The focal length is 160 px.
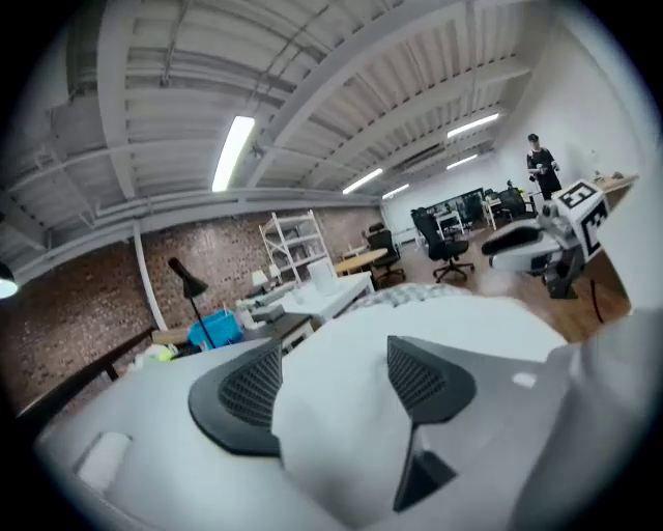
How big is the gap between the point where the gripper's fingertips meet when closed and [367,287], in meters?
1.086

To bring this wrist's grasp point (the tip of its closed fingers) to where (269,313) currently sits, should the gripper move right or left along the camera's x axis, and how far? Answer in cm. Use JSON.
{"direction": "left", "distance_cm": 40.7}

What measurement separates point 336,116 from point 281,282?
117.69 inches

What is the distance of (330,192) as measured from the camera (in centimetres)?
401.4

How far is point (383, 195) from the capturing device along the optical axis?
16.536 feet

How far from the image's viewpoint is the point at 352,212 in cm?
542.1

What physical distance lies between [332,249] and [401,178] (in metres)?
3.461

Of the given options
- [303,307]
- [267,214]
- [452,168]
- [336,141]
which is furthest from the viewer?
[452,168]

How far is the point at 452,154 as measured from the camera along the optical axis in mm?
3847

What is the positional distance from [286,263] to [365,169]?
342.1 cm

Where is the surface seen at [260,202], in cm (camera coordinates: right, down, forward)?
(-160.2, -124.2, 302.3)

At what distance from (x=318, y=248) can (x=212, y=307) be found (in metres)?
2.280

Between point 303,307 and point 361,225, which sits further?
point 361,225

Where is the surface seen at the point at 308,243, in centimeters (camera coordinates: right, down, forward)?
(-63.9, -41.5, 352.7)

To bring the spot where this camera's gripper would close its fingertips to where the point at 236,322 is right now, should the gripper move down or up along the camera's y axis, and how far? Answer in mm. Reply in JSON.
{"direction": "down", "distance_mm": 347}

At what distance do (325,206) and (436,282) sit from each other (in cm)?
354.8

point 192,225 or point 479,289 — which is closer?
point 479,289

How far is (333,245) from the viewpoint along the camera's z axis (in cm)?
433.8

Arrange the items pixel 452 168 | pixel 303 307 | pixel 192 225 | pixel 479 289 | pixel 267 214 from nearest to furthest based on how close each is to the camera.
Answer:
pixel 303 307, pixel 479 289, pixel 192 225, pixel 267 214, pixel 452 168

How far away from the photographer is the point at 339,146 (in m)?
2.769

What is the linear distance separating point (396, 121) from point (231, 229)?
3500 mm

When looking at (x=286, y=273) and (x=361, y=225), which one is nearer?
(x=286, y=273)

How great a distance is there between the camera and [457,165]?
4000 mm

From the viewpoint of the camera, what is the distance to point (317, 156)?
2853 mm

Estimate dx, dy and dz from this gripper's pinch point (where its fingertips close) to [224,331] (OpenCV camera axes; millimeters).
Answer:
(-647, 347, 631)

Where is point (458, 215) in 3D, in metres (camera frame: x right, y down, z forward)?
(4.015, -1.519, 4.294)

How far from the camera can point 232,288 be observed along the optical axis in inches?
92.81
